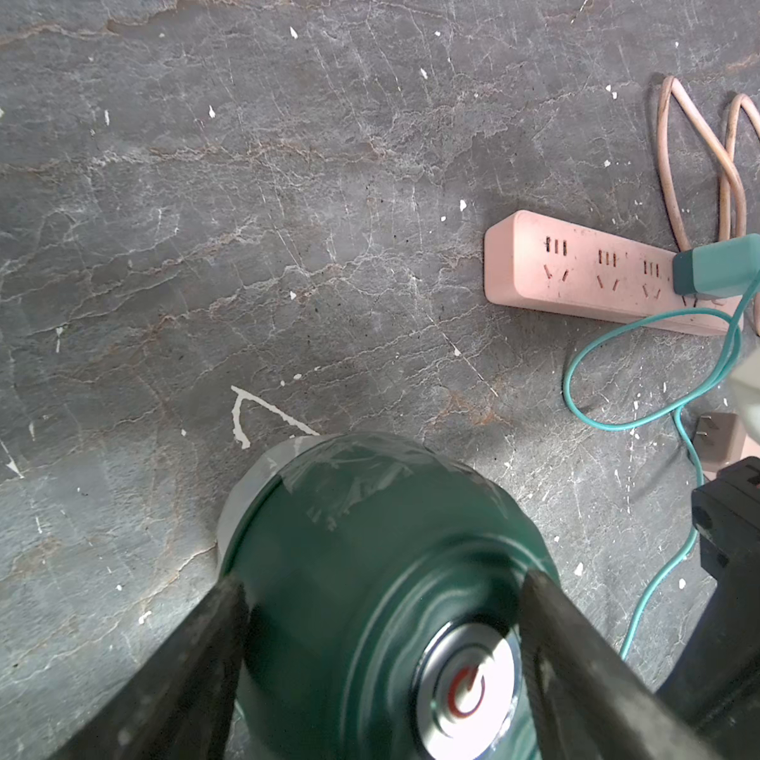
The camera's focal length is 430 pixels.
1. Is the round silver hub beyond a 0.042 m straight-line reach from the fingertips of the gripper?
no
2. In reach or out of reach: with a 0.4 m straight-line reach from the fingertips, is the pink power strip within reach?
yes
